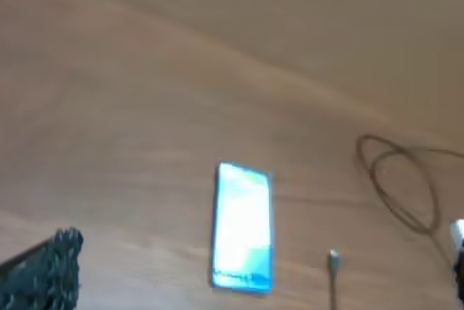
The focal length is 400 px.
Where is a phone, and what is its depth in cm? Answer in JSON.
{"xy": [242, 246], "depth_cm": 47.1}
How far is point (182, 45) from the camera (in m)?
0.63
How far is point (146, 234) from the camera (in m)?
0.43
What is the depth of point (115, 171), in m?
0.45
